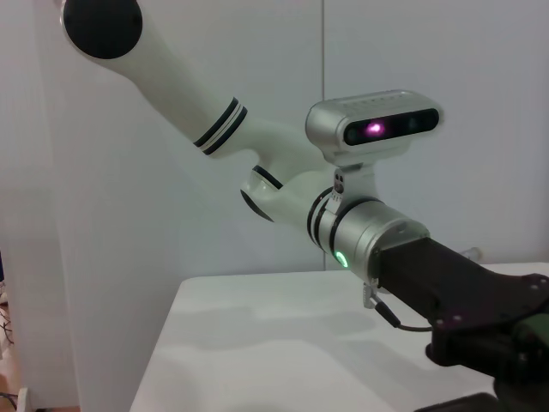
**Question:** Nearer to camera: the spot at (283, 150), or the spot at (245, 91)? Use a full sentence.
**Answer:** Comparing how far the spot at (283, 150) and the spot at (245, 91) are from the camera, the nearer is the spot at (283, 150).

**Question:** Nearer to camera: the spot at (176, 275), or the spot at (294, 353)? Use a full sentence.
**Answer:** Comparing how far the spot at (176, 275) and the spot at (294, 353) are from the camera, the nearer is the spot at (294, 353).

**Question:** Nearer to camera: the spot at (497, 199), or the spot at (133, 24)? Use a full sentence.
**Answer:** Comparing how far the spot at (497, 199) and the spot at (133, 24) are from the camera, the nearer is the spot at (133, 24).

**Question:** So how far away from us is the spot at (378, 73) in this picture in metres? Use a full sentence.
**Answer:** The spot at (378, 73) sits 0.726 m from the camera.

